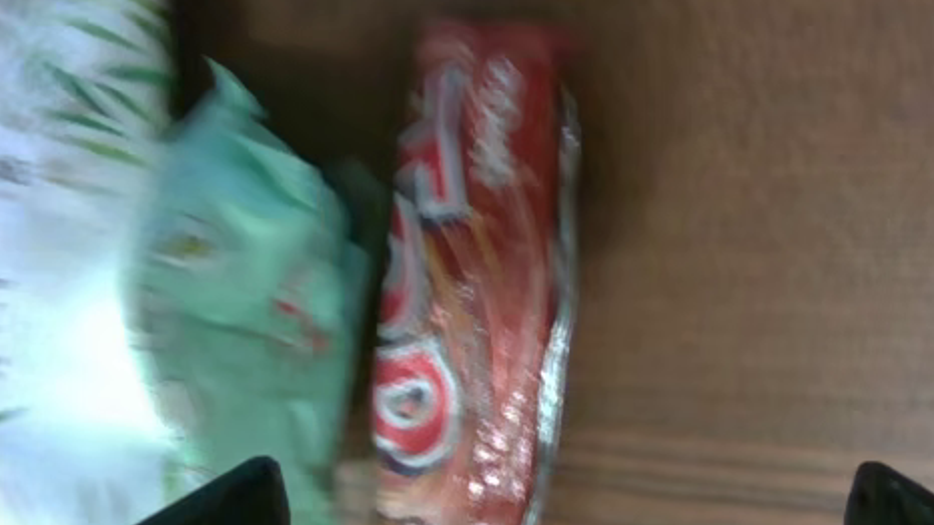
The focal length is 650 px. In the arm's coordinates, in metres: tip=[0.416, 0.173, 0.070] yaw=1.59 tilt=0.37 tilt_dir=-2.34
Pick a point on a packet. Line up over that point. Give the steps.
Packet: at (478, 287)
Where the gripper would land: (642, 345)
Gap right in the image: about -0.031 m
Gap up in the image: about 0.021 m
Image right, in the arm's axes = (cos(yaw), sin(yaw)) = (cos(1.59), sin(1.59)) = (-0.019, 1.000)
Image up, in the arm's axes = (-sin(yaw), cos(yaw)) = (-1.000, -0.019)
Move = gap right * image right + gap up * image up = -0.031 * (-0.019, 1.000) + 0.021 * (-1.000, -0.019) = (-0.020, -0.031) m
Target = tip + move = (0.416, 0.173) + (-0.020, -0.031) = (0.396, 0.142) m
Distance to move = sqrt((-0.020)^2 + (-0.031)^2) = 0.037 m
Already lined up (within 0.02 m)? 0.037 >= 0.02, so no
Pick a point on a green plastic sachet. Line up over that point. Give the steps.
Green plastic sachet: at (255, 275)
Where the gripper would land: (642, 345)
Gap right in the image: about -0.076 m
Gap up in the image: about 0.022 m
Image right, in the arm's axes = (cos(yaw), sin(yaw)) = (cos(1.59), sin(1.59)) = (-0.019, 1.000)
Image up, in the arm's axes = (-sin(yaw), cos(yaw)) = (-1.000, -0.019)
Move = gap right * image right + gap up * image up = -0.076 * (-0.019, 1.000) + 0.022 * (-1.000, -0.019) = (-0.021, -0.076) m
Target = tip + move = (0.416, 0.173) + (-0.021, -0.076) = (0.395, 0.097) m
Distance to move = sqrt((-0.021)^2 + (-0.076)^2) = 0.079 m
Already lined up (within 0.02 m)? 0.079 >= 0.02, so no
